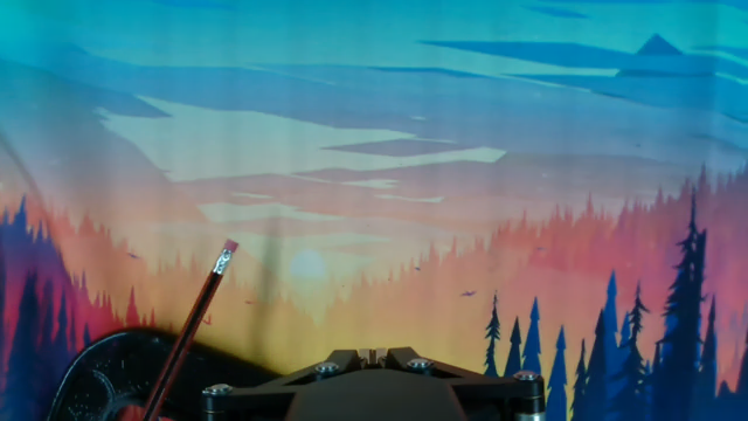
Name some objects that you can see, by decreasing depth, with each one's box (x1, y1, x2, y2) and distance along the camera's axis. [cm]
- black plastic part: [47, 329, 278, 421], 31.9 cm
- colorful landscape tapestry: [0, 0, 748, 421], 31.6 cm

